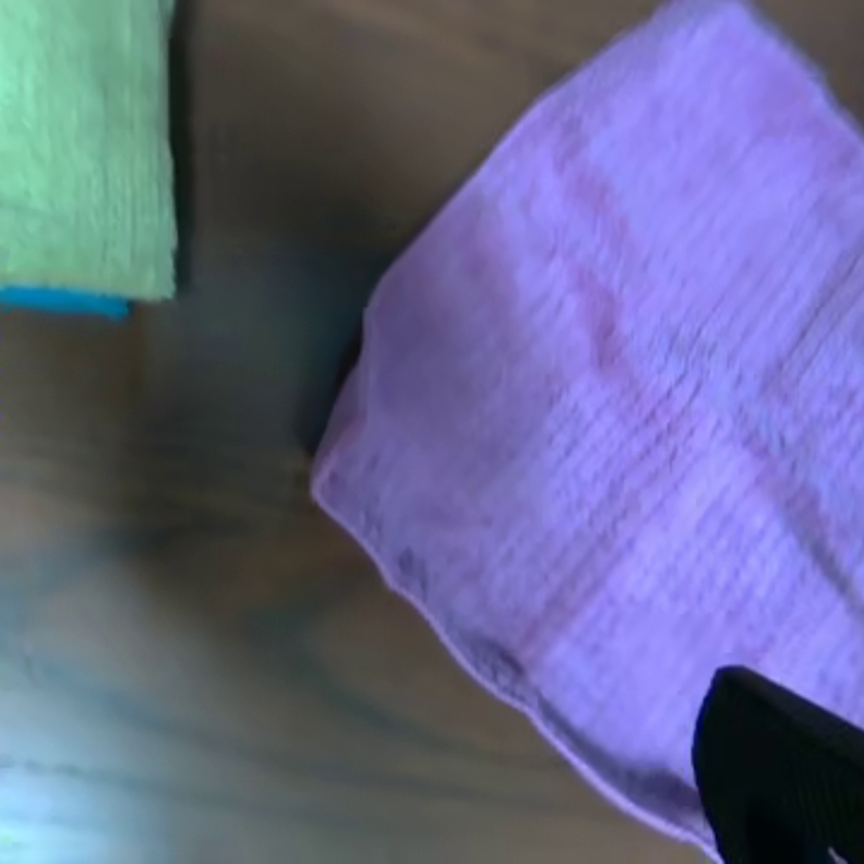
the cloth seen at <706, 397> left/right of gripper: Right.
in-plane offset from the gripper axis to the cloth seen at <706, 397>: 145 millimeters to the right / 45 millimeters down.
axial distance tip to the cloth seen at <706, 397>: 200 millimeters.
